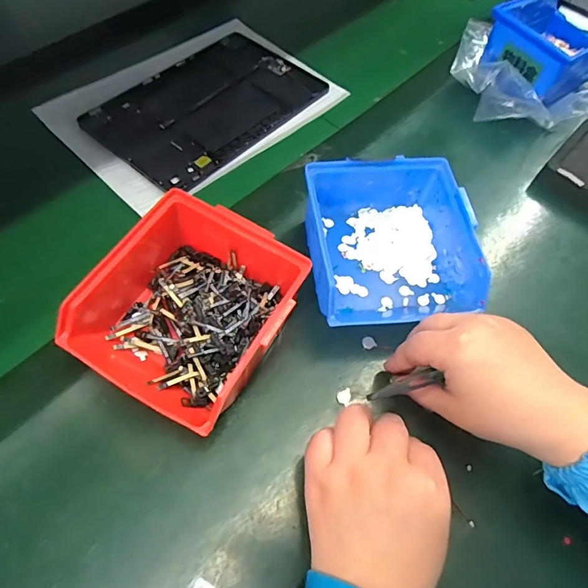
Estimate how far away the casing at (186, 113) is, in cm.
48.4
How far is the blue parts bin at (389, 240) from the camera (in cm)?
36.4
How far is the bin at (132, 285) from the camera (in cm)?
31.9
